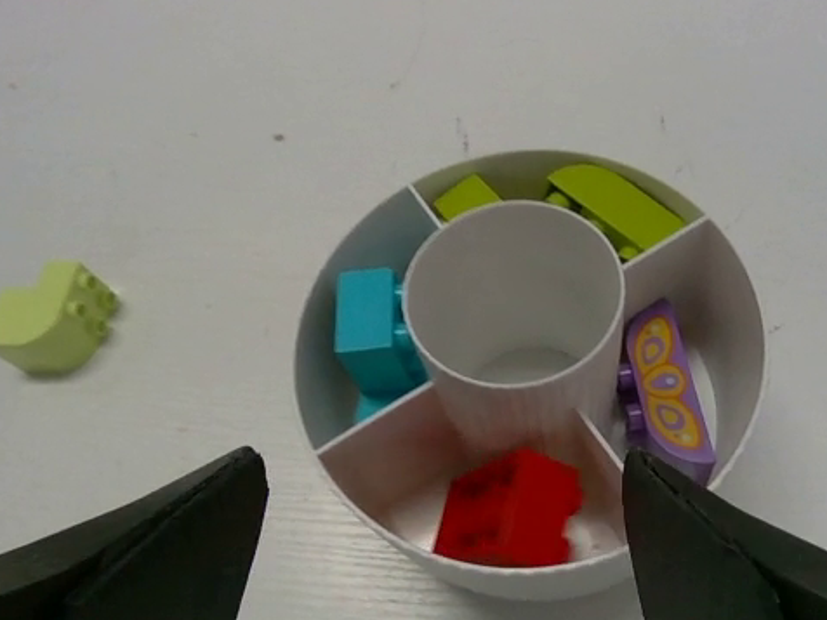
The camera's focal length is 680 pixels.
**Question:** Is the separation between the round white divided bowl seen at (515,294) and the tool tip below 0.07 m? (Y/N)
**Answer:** N

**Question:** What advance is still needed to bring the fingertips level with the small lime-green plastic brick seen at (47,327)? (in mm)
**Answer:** Something like 144 mm.

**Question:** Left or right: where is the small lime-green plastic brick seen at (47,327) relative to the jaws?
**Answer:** Left!

